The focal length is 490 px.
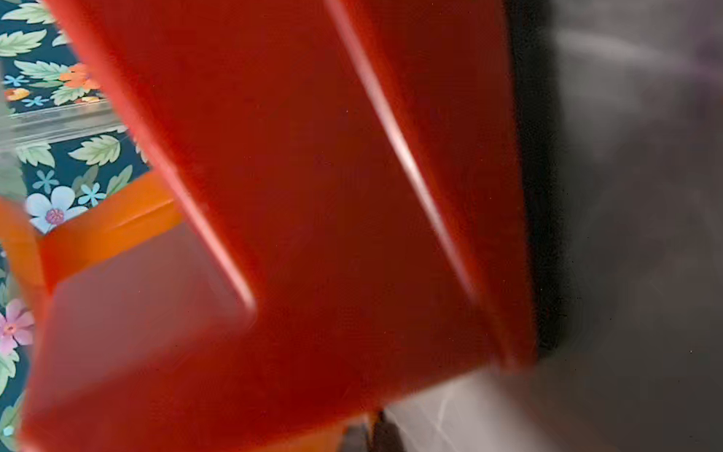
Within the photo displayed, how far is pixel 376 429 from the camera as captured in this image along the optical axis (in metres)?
0.086

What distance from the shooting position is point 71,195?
0.750m

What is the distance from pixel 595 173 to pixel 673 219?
10 millimetres

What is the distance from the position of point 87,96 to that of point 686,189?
0.814m

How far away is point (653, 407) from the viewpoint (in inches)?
2.51

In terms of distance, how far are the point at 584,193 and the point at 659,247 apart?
0.43 inches

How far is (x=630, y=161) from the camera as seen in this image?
0.183ft

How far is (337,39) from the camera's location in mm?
50

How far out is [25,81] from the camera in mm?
616

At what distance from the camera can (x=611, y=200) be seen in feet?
0.196

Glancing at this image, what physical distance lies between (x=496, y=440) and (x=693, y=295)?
5.8cm

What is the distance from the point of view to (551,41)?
0.196 ft

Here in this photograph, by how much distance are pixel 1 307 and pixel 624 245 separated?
0.842 m

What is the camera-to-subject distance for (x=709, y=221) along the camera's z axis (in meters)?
0.050

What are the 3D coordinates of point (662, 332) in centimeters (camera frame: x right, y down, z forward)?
(3.6, 1.2, 5.9)

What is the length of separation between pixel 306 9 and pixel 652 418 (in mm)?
63

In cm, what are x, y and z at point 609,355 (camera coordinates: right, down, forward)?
(3.4, 1.6, 6.8)

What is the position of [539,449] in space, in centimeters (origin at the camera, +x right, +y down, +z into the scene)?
(3.1, 3.6, 8.9)
